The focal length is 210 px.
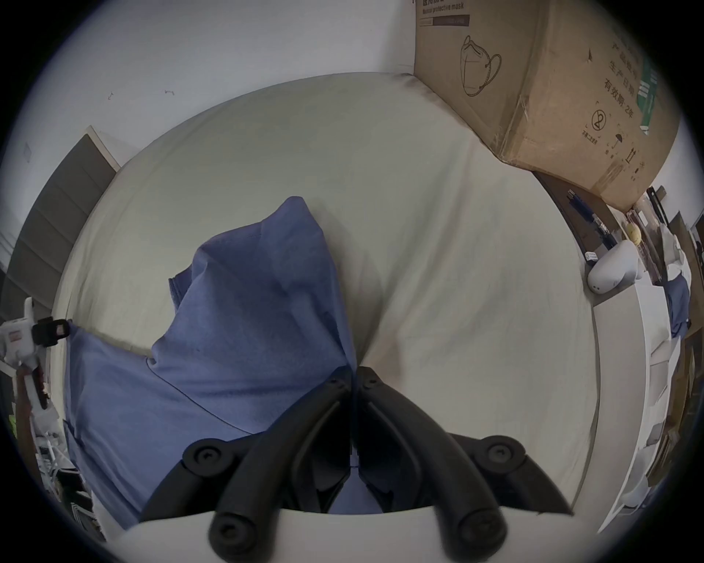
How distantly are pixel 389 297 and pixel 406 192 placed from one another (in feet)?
0.347

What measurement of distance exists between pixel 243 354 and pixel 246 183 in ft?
0.621

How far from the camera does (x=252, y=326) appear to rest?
0.403ft

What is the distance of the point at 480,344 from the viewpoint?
0.119 meters

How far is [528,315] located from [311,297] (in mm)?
166

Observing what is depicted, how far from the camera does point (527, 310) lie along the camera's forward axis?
0.126 metres

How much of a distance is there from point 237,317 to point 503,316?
0.612 feet

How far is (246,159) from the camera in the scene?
0.232m

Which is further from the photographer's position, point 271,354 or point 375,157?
point 375,157

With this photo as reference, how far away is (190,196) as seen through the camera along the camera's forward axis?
0.213 metres

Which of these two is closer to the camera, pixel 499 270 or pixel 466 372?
pixel 466 372

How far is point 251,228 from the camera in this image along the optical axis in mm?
160

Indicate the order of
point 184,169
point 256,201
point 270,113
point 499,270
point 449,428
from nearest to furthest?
1. point 449,428
2. point 499,270
3. point 256,201
4. point 184,169
5. point 270,113

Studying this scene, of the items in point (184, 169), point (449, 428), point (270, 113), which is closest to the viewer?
point (449, 428)

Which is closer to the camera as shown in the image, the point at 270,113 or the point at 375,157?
the point at 375,157

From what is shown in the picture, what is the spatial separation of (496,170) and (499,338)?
0.214m

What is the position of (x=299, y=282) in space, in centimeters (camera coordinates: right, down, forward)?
(-3.5, 0.0, 13.8)

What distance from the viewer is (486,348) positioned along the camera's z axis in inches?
4.64

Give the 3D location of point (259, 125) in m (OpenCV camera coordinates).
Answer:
(-0.168, -0.286, 0.287)

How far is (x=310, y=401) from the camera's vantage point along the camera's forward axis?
75 millimetres

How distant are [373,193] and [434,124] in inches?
8.28

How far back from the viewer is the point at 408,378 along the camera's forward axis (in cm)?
11.5

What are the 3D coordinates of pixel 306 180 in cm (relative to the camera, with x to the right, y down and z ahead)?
(-4.6, -10.4, 19.6)
